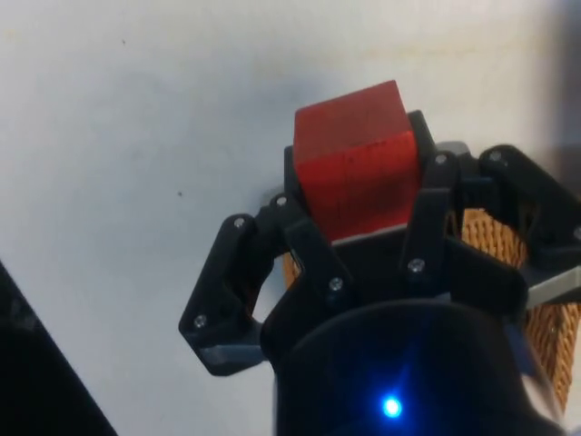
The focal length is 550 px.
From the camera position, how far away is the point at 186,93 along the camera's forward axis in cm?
35.6

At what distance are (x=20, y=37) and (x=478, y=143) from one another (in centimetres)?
29.8

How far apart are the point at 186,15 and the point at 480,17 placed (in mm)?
171

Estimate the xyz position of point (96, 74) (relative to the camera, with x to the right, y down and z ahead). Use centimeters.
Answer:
(-12.3, -9.6, 34.9)

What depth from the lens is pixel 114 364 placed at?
543 millimetres

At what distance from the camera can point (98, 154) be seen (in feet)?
1.271

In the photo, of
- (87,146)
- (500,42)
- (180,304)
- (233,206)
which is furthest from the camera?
(180,304)

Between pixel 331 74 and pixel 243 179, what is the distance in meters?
0.101

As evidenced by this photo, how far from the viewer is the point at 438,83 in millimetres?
348

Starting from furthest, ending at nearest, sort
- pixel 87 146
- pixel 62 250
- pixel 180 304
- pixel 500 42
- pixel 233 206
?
pixel 180 304, pixel 62 250, pixel 233 206, pixel 87 146, pixel 500 42

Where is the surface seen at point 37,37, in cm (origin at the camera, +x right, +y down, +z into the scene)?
(-15.3, -11.4, 33.5)

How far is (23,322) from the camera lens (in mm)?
1624

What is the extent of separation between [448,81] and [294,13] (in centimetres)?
10.5

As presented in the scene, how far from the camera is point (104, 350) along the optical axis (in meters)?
0.529

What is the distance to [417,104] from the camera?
0.358 metres

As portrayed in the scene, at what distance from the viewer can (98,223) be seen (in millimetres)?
429

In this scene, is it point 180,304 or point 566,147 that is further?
point 180,304

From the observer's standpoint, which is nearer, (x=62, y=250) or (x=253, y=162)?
(x=253, y=162)

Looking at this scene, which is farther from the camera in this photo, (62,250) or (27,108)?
(62,250)

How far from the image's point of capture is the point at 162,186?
40.4cm

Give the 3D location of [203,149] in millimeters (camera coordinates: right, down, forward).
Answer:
(-61, -54, 383)

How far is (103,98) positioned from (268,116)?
10.7 centimetres

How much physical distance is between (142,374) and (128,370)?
0.014m
